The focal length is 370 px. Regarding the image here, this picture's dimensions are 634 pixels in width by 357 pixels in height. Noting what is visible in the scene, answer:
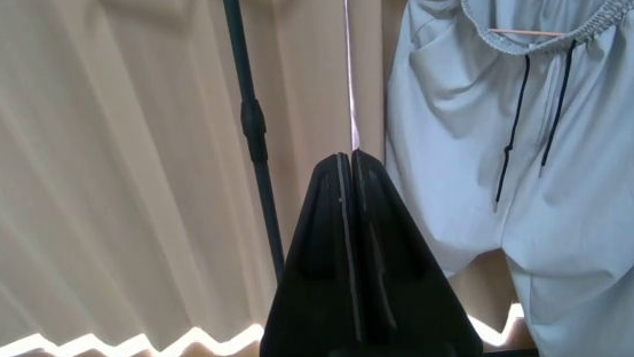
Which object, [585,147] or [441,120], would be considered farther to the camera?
[441,120]

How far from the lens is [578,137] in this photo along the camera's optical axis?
0.51 metres

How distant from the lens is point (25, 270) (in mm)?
1018

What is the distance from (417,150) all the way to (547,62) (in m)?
0.27

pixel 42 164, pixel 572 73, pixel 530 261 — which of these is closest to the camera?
pixel 572 73

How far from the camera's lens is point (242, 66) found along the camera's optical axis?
0.53m

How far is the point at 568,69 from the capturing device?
47.7 cm

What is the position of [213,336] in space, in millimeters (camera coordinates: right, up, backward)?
(-328, -503, -1179)

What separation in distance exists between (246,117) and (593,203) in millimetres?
520

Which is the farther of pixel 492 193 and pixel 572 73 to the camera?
pixel 492 193

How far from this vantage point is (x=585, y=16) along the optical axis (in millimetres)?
470

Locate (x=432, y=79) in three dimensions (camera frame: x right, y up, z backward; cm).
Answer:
(19.7, 17.0, -64.2)

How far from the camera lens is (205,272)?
101.5cm

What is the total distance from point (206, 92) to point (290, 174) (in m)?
0.26

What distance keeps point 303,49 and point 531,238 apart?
518 millimetres

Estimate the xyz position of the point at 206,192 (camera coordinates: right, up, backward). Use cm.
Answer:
(-26.2, -3.3, -88.9)

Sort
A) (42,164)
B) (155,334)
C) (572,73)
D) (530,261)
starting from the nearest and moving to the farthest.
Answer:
(572,73), (530,261), (42,164), (155,334)

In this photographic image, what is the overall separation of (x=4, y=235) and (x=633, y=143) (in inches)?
51.23

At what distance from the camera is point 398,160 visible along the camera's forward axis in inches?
29.69

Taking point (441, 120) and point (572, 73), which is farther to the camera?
point (441, 120)

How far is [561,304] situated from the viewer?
63.9cm

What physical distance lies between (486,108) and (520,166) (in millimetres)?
110

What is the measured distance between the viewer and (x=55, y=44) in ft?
2.27
